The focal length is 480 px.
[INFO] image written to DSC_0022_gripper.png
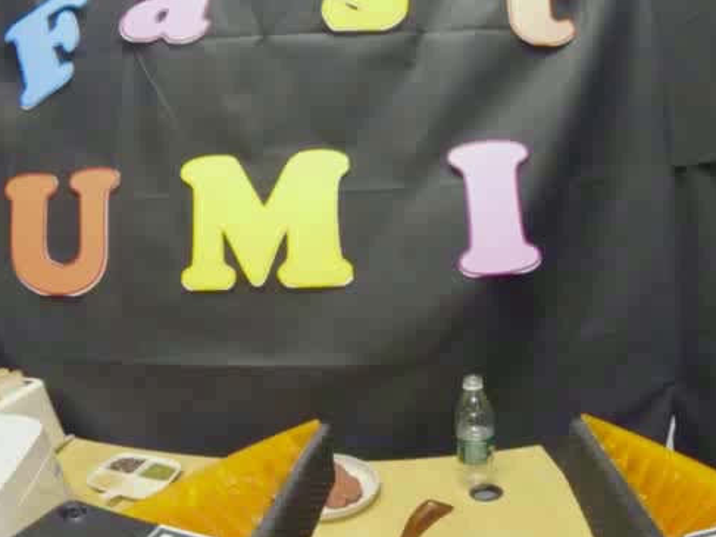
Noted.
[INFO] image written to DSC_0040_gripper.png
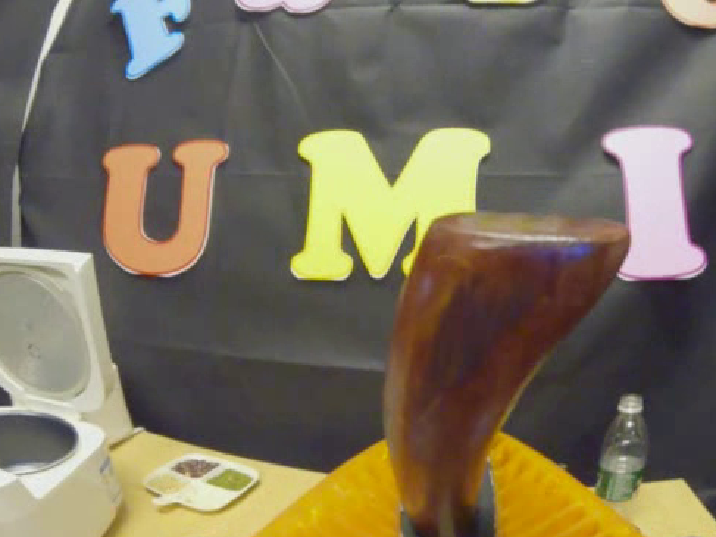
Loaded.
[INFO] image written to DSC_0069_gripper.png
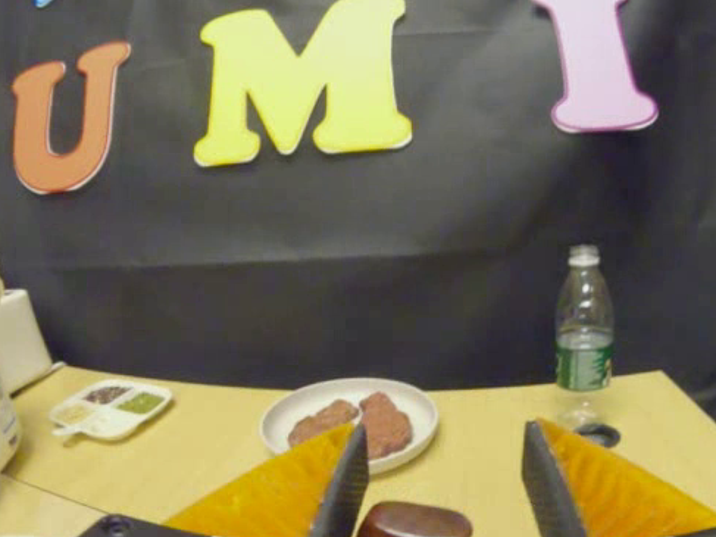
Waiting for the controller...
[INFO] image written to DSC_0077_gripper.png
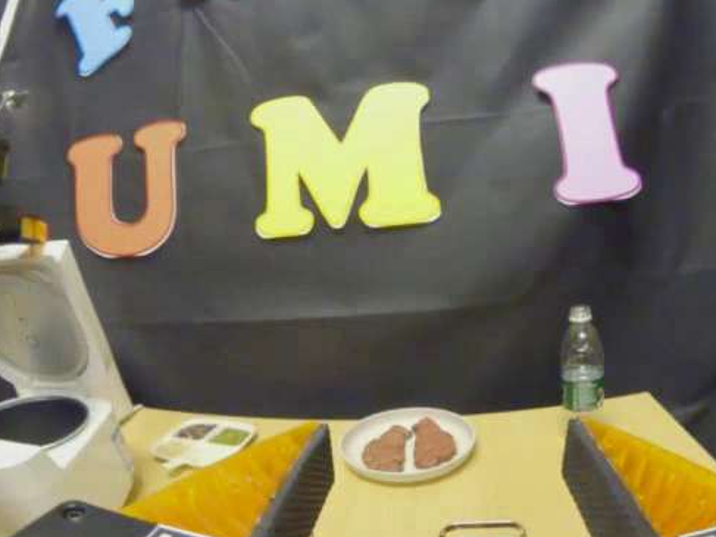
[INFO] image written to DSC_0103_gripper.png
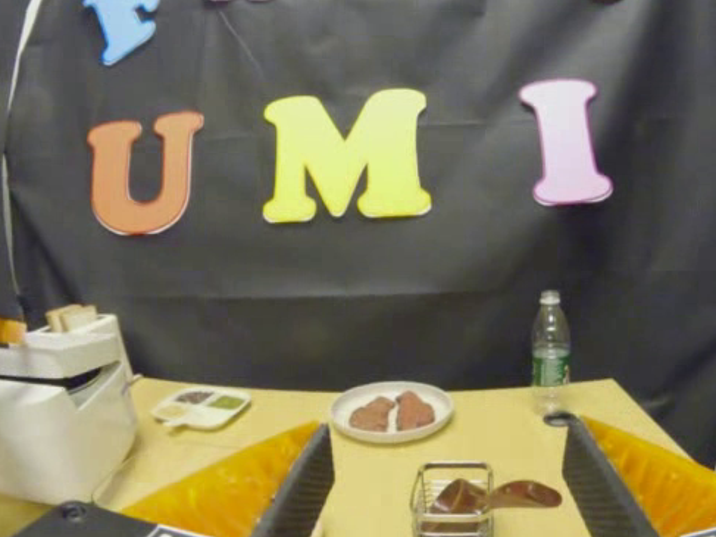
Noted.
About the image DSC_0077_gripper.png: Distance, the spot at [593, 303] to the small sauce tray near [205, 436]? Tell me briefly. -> 75.5cm
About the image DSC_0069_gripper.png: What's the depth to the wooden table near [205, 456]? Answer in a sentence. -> That's 48.7cm.
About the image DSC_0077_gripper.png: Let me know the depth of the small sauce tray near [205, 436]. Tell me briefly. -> Close to 75.7cm.
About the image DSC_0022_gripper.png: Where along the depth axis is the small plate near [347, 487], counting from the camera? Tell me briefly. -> Maybe 71.5cm.
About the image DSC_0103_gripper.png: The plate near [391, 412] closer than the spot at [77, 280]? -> yes
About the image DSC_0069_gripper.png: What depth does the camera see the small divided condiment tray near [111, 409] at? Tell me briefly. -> 57.8cm or so.
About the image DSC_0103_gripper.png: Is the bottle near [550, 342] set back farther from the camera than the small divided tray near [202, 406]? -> no
